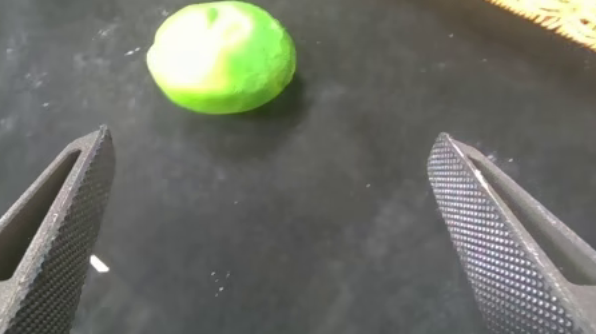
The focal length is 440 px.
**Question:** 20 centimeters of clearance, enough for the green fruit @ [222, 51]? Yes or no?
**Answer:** Yes.

